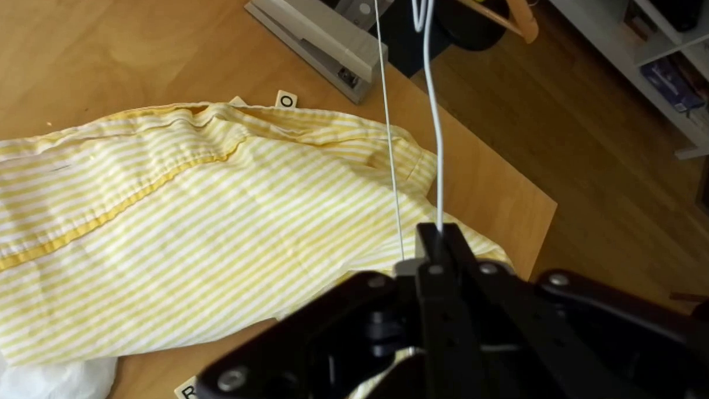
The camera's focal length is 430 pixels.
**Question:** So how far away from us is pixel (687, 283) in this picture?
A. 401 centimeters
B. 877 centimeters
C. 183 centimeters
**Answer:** C. 183 centimeters

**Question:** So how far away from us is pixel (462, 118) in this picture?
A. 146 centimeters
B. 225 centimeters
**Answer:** A. 146 centimeters

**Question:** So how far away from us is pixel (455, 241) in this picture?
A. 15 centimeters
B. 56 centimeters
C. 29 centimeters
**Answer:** A. 15 centimeters

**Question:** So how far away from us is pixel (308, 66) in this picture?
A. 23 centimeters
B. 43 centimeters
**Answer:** B. 43 centimeters

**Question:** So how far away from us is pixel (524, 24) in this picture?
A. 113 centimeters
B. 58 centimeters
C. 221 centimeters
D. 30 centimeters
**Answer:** B. 58 centimeters

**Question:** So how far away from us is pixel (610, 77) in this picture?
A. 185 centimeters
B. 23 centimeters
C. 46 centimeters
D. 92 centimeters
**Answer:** A. 185 centimeters

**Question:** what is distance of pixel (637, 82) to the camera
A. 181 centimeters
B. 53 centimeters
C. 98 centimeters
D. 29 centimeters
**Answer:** A. 181 centimeters

